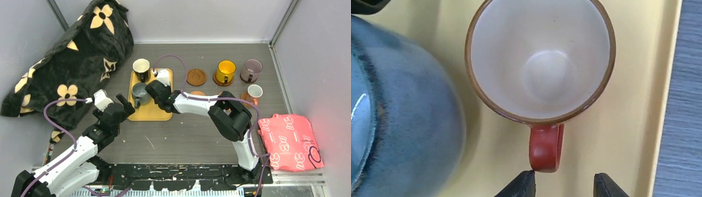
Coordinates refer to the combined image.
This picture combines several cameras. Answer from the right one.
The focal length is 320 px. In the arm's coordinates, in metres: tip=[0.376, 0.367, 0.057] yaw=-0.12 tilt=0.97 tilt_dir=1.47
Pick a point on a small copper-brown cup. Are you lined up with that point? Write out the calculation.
Small copper-brown cup: at (540, 49)
Spot straight below the gripper: (566, 177)
Gap right in the image ~ -0.010 m
Gap up in the image ~ 0.058 m
Image right, in the arm's axes = (cos(yaw), sin(yaw)) = (cos(-0.12), sin(-0.12)) = (0.993, -0.120)
Image up, in the arm's axes = (-sin(yaw), cos(yaw)) = (0.120, 0.993)
Move = gap right * image right + gap up * image up = -0.010 * (0.993, -0.120) + 0.058 * (0.120, 0.993) = (-0.003, 0.059) m
New position = tip + move = (0.376, 0.367) + (-0.003, 0.059) = (0.373, 0.426) m
Distance to move = sqrt((-0.003)**2 + 0.059**2) = 0.059 m
Lined up (within 0.02 m)? 0.059 >= 0.02, so no
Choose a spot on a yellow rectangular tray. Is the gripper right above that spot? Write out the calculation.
Yellow rectangular tray: at (637, 65)
Spot straight below the gripper: (566, 177)
Gap right in the image ~ 0.042 m
Gap up in the image ~ 0.064 m
Image right, in the arm's axes = (cos(yaw), sin(yaw)) = (cos(-0.12), sin(-0.12)) = (0.993, -0.120)
Image up, in the arm's axes = (-sin(yaw), cos(yaw)) = (0.120, 0.993)
Move = gap right * image right + gap up * image up = 0.042 * (0.993, -0.120) + 0.064 * (0.120, 0.993) = (0.049, 0.059) m
New position = tip + move = (0.376, 0.367) + (0.049, 0.059) = (0.425, 0.426) m
Distance to move = sqrt(0.049**2 + 0.059**2) = 0.077 m
Lined up (within 0.02 m)? 0.077 >= 0.02, so no
